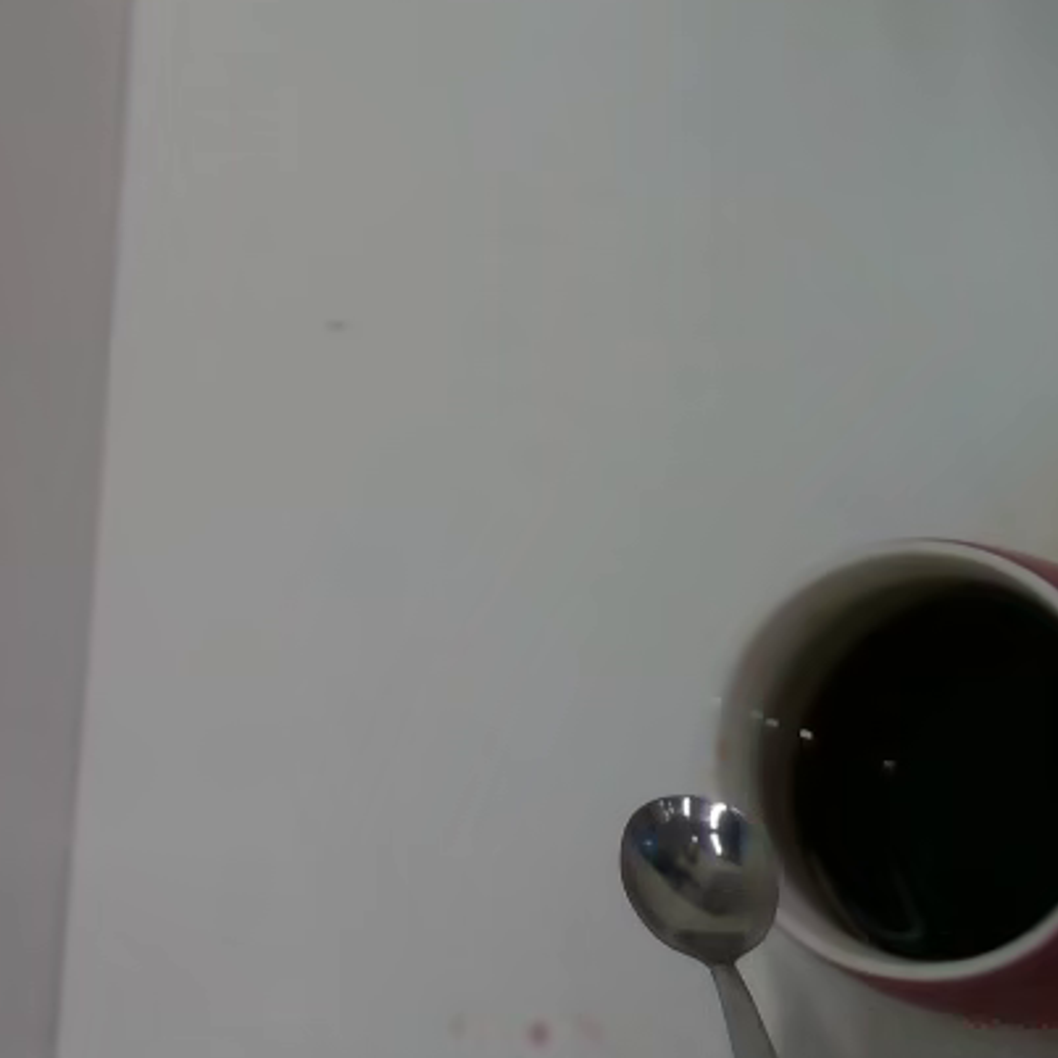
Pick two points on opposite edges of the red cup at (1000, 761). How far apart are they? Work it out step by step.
Real size: about 8.5 cm
Edge pixels: (963, 1015), (1030, 556)
Size in pixels = sqrt((1030 - 963)^2 + (1015 - 556)^2) = 464 px
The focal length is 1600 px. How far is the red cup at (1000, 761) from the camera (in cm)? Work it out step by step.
Distance = focal length * real size / size in pixels = 1600 * 8.5 / 464 = 29.3 cm
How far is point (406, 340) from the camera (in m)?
0.519
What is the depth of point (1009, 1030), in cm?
35.8
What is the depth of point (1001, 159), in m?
0.413
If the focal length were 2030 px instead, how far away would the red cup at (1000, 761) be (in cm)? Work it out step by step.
Distance = focal length * real size / size in pixels = 2030 * 8.5 / 464 = 37.2 cm
